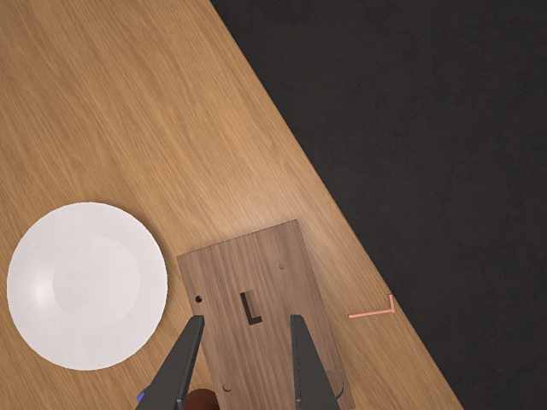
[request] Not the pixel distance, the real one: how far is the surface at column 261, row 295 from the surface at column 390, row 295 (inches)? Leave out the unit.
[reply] 6.3
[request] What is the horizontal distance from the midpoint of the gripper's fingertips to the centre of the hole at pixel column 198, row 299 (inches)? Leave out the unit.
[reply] 4.1
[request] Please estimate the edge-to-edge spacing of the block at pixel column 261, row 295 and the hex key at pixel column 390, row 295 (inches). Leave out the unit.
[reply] 1.0
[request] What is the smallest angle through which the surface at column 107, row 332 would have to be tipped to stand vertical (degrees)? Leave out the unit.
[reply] 69
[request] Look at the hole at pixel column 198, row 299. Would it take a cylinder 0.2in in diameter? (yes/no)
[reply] yes
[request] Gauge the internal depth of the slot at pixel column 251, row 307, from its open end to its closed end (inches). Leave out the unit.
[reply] 1.0
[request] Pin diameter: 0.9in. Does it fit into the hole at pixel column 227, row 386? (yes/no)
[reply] no
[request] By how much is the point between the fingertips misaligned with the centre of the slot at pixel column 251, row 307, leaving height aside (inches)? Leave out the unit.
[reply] 2.7
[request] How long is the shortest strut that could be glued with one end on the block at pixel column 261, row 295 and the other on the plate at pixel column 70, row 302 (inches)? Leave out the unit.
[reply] 1.0
